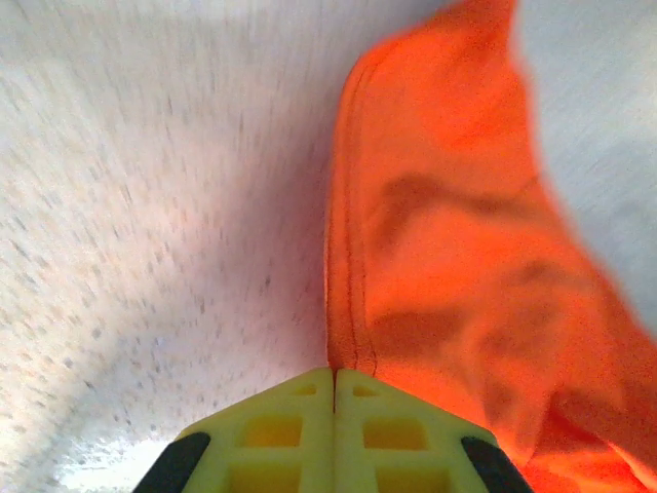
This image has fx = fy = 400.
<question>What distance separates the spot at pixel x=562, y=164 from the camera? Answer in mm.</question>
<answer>Around 372 mm</answer>
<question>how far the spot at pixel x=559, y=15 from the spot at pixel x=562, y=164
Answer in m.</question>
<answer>Around 0.135 m</answer>
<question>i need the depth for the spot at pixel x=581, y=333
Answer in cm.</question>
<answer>Around 35.9 cm</answer>
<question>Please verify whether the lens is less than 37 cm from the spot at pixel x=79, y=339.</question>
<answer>Yep</answer>
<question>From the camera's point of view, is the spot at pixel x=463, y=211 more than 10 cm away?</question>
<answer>Yep</answer>
